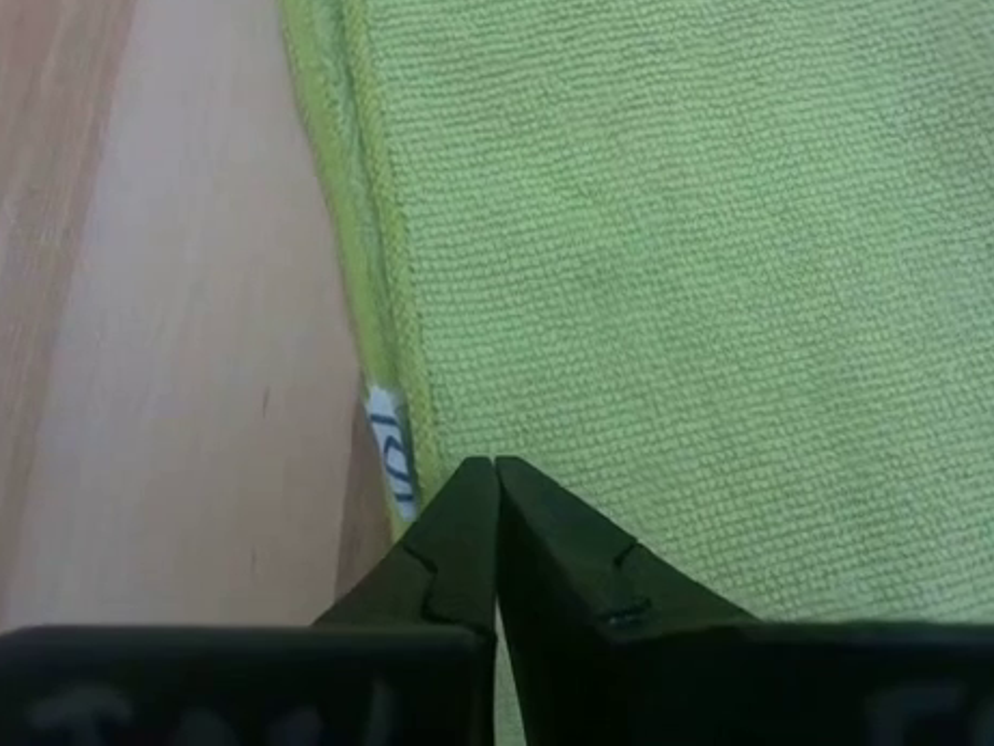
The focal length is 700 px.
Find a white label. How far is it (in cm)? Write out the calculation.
Position in the image: (384, 404)
Endpoints: (379, 387), (402, 517)
Size in the image = sqrt((402 - 379)**2 + (517 - 387)**2) = 132 px
Real size ~ 2.3 cm
Depth = focal length * real size / size in the image = 700 * 2.3 / 132 = 12.2 cm
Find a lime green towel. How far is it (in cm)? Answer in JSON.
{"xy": [719, 192], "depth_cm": 13.1}
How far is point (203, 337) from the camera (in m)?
0.124
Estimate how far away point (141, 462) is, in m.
0.120
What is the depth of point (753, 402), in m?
0.126
